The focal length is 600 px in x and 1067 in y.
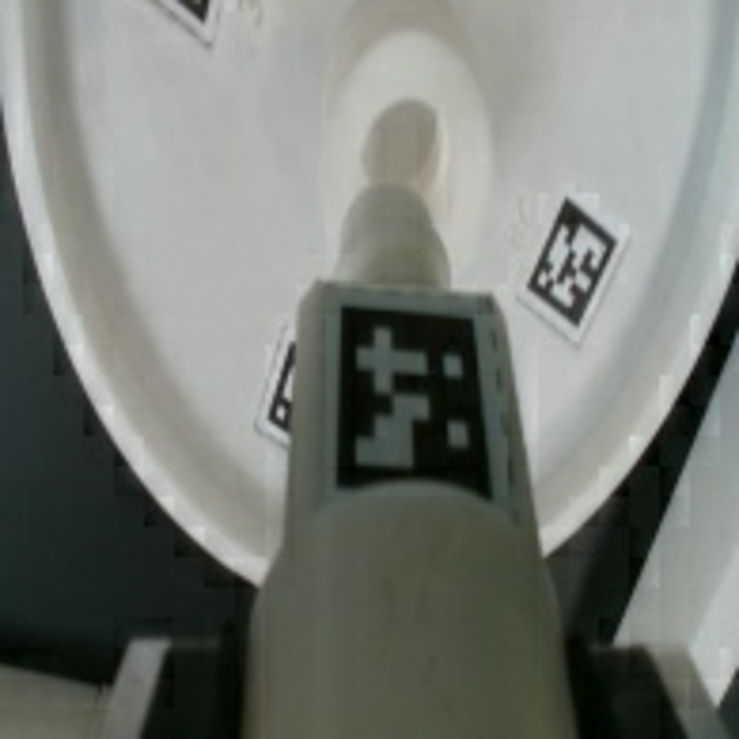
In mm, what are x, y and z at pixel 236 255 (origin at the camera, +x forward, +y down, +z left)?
(184, -20, 41)

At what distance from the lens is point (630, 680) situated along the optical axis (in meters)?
0.08

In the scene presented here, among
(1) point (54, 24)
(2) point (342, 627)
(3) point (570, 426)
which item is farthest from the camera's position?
(3) point (570, 426)

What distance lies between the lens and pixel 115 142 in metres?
0.17

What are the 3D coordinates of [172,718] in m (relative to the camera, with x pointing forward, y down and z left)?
(0.076, 0.025, 0.025)

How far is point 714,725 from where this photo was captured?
7.5 centimetres

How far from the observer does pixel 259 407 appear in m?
0.20

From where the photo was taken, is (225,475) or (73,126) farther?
(225,475)

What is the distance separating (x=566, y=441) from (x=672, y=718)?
0.460 ft

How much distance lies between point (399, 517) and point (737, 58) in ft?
0.50

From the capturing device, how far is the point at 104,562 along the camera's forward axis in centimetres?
22.7

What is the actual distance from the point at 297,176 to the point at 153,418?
0.07 m

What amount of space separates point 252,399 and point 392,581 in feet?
0.46

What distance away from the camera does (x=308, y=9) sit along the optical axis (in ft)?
0.53

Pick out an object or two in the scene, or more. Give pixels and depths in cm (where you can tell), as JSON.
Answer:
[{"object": "disc", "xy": [161, 293], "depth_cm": 18.5}, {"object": "post", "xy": [407, 483]}]

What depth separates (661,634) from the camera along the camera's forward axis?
8.77 inches

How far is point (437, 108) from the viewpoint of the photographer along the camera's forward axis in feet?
0.49

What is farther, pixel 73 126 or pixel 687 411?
pixel 687 411
